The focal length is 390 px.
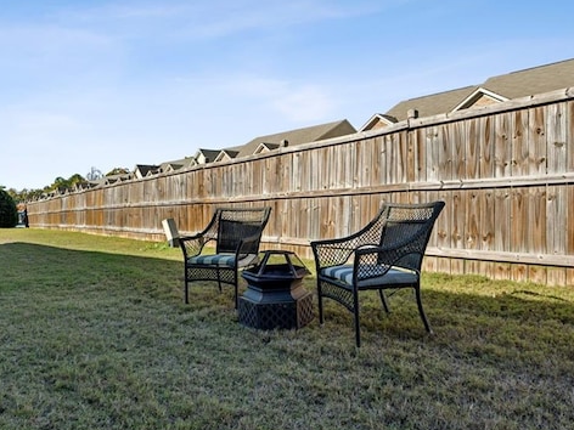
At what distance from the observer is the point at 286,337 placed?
2898 millimetres

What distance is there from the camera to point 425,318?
2924 mm

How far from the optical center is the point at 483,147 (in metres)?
4.76

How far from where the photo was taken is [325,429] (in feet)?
5.52

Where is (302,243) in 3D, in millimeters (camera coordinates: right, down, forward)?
(242, 485, 6686)

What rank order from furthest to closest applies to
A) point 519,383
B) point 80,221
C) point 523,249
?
point 80,221
point 523,249
point 519,383

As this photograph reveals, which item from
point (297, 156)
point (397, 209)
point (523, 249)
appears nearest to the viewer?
point (397, 209)

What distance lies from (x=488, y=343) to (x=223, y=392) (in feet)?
6.08

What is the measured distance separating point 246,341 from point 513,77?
16.8 m

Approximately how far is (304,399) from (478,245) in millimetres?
3590

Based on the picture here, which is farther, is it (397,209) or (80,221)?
(80,221)

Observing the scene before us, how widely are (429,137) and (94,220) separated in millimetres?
14338

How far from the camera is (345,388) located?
2.08 meters

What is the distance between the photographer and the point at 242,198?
25.9 feet

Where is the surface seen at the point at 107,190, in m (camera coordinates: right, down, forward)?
(-6.76, -0.94, 14.39)

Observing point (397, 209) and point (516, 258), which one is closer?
point (397, 209)

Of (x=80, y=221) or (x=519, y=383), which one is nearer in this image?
(x=519, y=383)

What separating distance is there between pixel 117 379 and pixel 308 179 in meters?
5.02

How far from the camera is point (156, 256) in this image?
7.67 metres

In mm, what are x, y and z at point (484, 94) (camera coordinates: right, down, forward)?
(6717, -4136, 13952)

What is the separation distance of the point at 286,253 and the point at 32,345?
1966mm

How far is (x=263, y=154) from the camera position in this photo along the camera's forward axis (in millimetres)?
7544

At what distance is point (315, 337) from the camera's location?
2.91 meters
